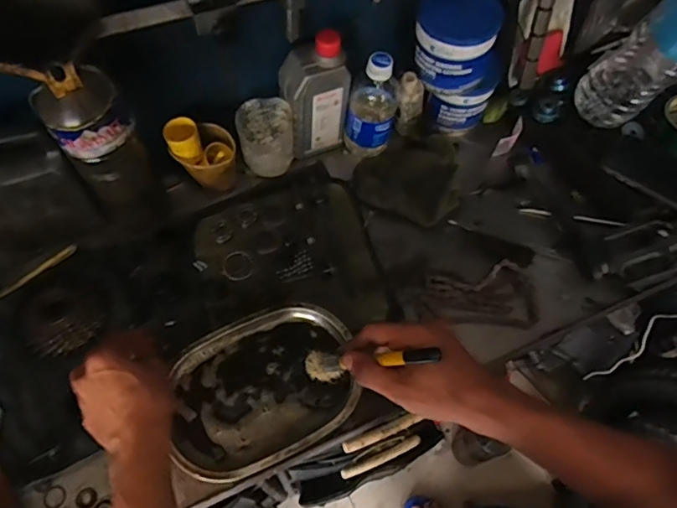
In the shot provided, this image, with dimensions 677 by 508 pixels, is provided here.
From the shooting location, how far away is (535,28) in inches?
27.16

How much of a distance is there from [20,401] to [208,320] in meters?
0.217

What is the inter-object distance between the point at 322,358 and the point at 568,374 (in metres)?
1.084

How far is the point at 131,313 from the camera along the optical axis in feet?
2.097

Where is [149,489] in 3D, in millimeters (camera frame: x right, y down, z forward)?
(-146, 182, 409)

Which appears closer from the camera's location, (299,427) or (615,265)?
(299,427)

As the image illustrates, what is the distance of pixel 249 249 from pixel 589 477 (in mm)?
444

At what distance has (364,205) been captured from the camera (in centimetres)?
72.3

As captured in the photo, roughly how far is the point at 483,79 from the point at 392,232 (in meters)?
0.239

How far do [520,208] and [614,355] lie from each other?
0.648 meters

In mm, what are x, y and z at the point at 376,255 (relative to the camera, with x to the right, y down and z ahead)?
(50, 2, 692)

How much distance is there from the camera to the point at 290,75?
64.4cm

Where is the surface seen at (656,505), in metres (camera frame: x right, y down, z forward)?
(0.241, 0.190, 0.400)

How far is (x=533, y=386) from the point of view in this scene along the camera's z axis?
1473 mm

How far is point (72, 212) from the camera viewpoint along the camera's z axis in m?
0.632

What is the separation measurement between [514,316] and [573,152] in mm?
246

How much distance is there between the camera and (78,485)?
555 millimetres

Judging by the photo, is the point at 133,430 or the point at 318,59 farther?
the point at 318,59

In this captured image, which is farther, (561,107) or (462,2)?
(561,107)

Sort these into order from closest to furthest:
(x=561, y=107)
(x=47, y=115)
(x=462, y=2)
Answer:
(x=47, y=115), (x=462, y=2), (x=561, y=107)

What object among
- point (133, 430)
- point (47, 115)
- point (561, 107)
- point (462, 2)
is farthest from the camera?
point (561, 107)

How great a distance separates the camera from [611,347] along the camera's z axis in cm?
116.6

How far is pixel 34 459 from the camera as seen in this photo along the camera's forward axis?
21.90 inches
